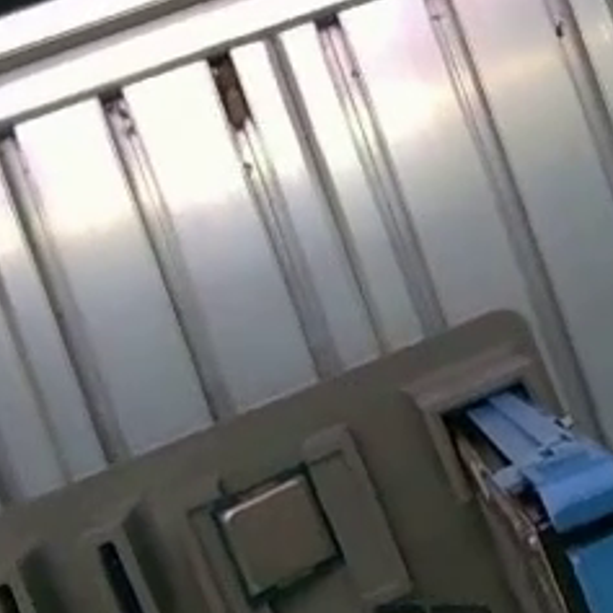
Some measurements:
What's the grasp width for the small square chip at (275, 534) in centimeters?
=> 3.2 centimetres
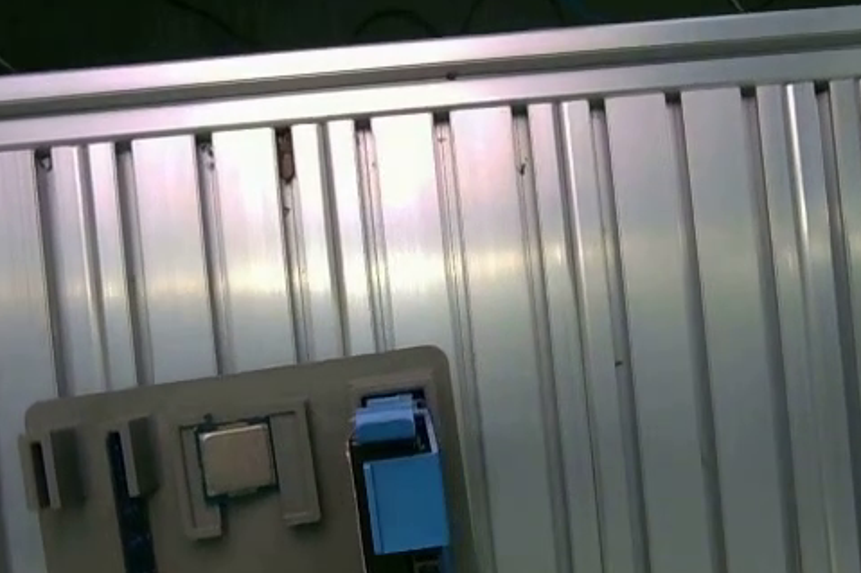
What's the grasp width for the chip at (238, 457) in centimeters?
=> 3.2 centimetres
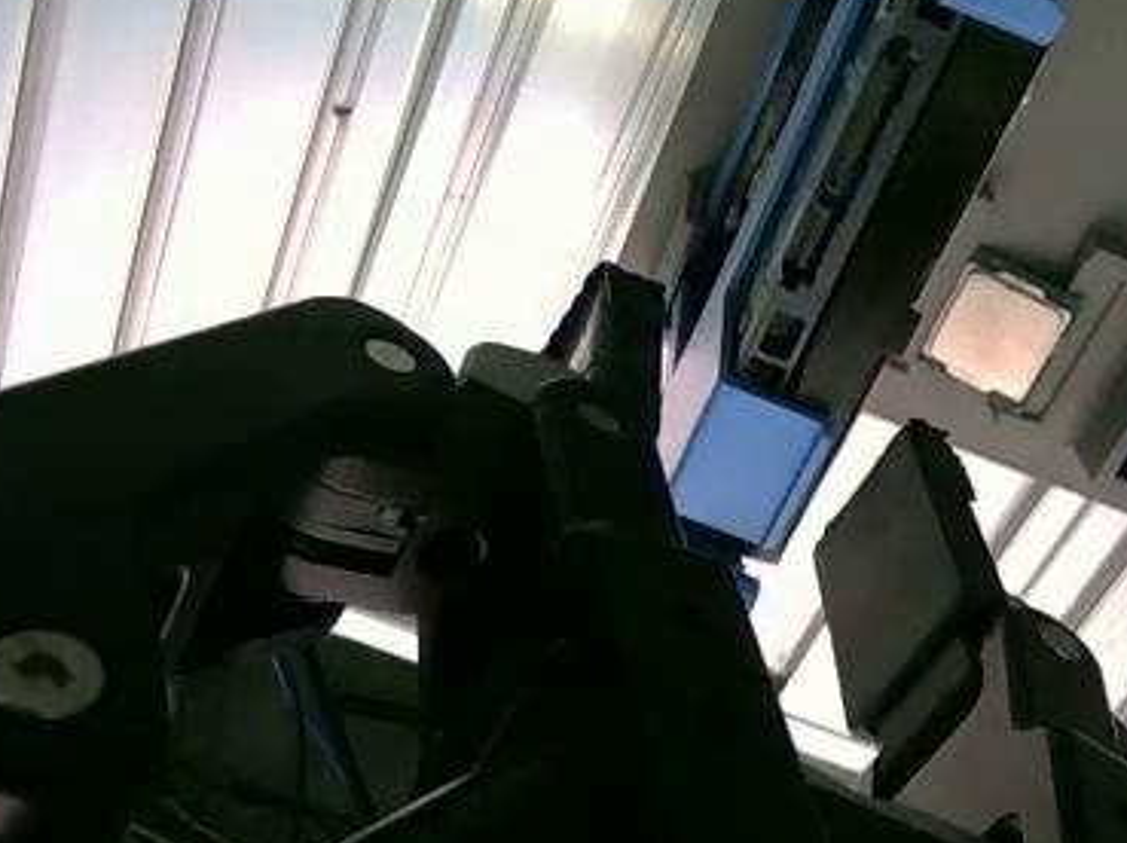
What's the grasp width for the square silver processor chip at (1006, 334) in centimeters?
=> 3.1 centimetres
